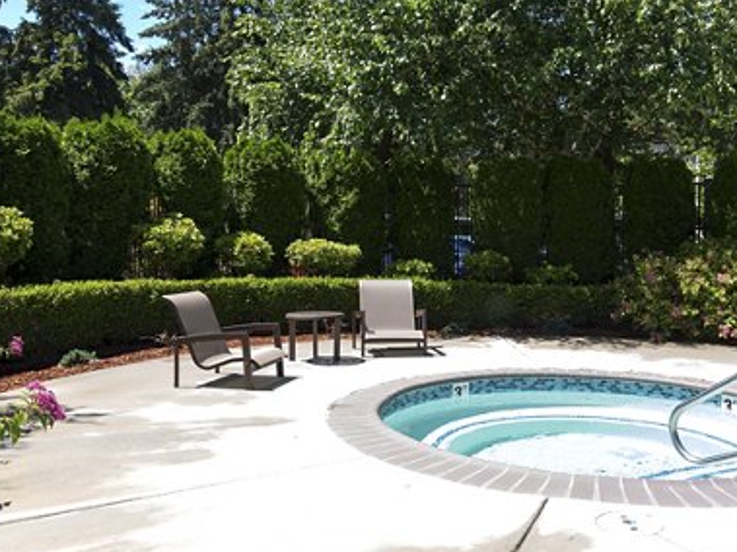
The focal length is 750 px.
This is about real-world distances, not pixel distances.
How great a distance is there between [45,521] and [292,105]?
472 inches

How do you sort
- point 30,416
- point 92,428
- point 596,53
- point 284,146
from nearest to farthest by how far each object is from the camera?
point 30,416 < point 92,428 < point 596,53 < point 284,146

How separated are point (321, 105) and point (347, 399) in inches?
358

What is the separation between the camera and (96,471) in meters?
5.42

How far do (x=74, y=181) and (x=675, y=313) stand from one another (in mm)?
9114

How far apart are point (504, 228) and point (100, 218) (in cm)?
659

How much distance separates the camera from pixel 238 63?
1729 centimetres

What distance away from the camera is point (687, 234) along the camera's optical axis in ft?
42.1

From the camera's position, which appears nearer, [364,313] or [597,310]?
[364,313]

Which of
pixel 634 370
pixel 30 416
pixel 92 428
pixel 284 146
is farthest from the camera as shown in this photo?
pixel 284 146

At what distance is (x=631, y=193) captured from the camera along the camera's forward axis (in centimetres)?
1284

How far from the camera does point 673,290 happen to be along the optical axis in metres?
11.3

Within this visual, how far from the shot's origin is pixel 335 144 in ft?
43.3

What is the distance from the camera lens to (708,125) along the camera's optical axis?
1288 centimetres

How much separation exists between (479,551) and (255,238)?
903 centimetres

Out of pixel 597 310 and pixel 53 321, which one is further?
pixel 597 310

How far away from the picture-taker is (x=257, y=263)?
40.2ft

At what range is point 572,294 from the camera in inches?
481

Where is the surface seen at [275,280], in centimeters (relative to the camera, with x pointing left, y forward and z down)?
(145, 1192, 7)

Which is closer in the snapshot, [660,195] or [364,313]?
[364,313]

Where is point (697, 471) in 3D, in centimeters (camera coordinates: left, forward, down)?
(-275, 626, 163)

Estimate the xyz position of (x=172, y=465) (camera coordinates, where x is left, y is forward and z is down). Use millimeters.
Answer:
(1394, 5529, 1345)

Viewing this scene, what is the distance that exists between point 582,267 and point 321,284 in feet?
14.9
